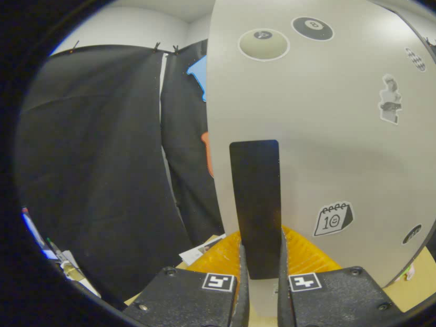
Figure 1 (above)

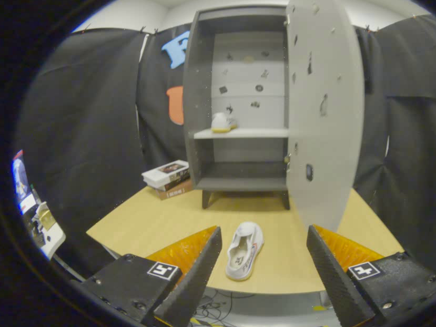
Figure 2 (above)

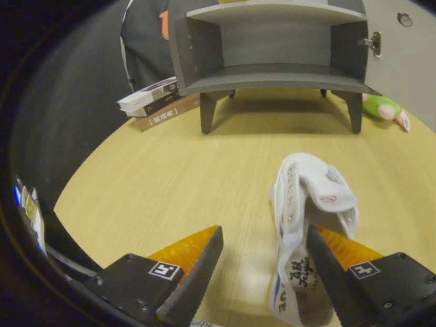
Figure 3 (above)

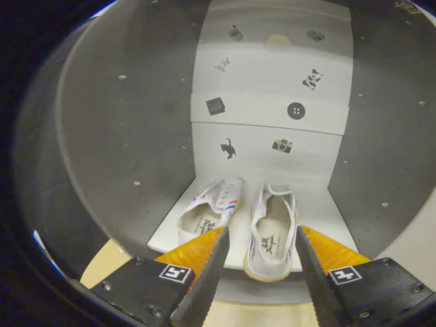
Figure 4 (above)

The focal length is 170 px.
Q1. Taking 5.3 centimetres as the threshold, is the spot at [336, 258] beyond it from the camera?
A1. yes

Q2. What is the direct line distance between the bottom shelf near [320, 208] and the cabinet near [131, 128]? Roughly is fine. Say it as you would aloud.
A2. thirty-eight centimetres

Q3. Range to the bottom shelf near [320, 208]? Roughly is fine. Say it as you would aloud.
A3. thirty centimetres

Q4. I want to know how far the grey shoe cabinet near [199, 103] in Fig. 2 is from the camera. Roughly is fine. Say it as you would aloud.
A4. sixty-four centimetres

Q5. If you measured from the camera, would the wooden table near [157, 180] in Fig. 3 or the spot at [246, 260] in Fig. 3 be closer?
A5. the spot at [246, 260] in Fig. 3

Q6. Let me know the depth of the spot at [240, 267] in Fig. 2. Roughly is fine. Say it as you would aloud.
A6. thirty-two centimetres

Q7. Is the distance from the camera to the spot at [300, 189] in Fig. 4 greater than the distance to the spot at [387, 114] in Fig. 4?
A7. yes

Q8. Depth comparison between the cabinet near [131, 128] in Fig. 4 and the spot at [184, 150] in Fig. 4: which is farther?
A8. the spot at [184, 150] in Fig. 4

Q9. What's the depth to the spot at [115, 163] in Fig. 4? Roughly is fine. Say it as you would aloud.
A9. nineteen centimetres

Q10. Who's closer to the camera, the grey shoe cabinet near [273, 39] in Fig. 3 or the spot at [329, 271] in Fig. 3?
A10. the spot at [329, 271] in Fig. 3

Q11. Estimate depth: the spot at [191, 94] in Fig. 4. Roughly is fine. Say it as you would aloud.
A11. thirty-five centimetres

